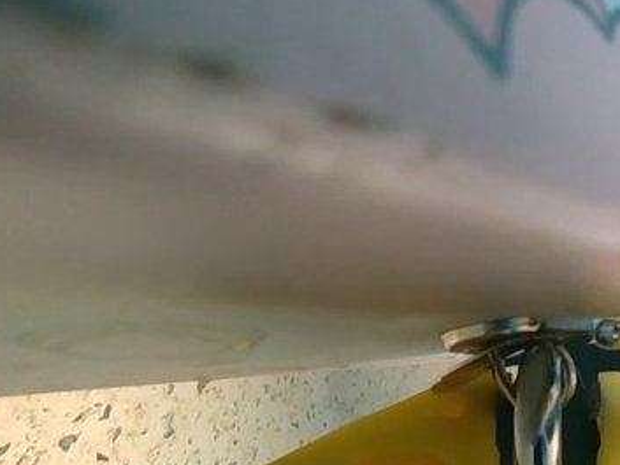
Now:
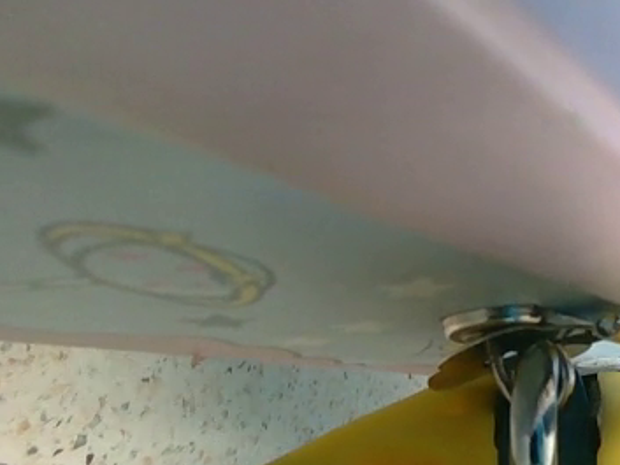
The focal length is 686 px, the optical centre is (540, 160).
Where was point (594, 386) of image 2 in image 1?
on the gripper
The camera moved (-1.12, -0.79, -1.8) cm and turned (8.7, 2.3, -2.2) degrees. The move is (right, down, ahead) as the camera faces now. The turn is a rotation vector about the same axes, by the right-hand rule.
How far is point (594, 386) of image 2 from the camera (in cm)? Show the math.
Same point in image 1: it moves with the camera, so can't triangulate
Depth by eye ≈ 8.4 cm
